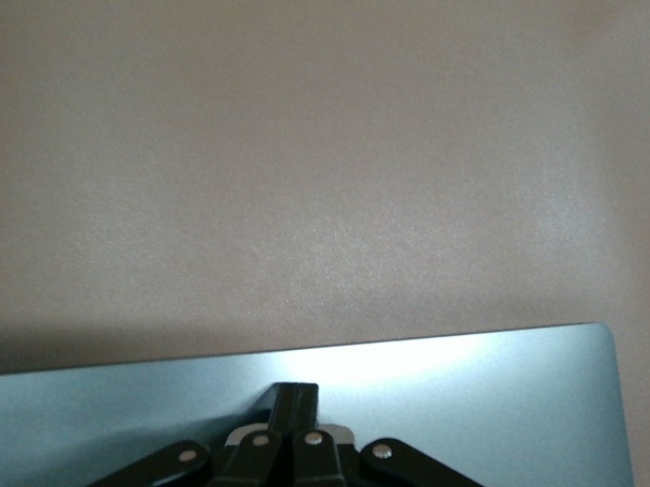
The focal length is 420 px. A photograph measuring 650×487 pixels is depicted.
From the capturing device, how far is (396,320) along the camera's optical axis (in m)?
0.19

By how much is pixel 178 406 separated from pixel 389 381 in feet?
0.28

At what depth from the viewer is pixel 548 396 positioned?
196 mm

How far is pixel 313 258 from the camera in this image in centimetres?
18.3

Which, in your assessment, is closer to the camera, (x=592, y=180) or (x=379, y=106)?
(x=379, y=106)

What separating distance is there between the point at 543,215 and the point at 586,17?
0.422ft

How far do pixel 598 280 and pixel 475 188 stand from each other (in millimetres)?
85

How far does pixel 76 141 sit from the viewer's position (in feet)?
0.54

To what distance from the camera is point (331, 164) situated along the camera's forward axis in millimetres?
192

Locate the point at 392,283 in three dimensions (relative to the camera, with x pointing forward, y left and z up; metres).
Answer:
(0.190, -0.031, -0.018)

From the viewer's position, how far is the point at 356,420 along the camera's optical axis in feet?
0.56

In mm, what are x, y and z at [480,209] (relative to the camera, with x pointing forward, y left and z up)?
(208, -78, 17)

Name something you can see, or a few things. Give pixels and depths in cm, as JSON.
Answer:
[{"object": "lid", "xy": [493, 408], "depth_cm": 18.8}]

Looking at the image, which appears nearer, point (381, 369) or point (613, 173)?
point (381, 369)

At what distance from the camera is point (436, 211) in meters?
0.20

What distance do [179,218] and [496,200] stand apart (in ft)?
0.50

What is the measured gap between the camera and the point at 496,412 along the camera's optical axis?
0.618 ft

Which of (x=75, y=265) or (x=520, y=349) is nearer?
(x=75, y=265)
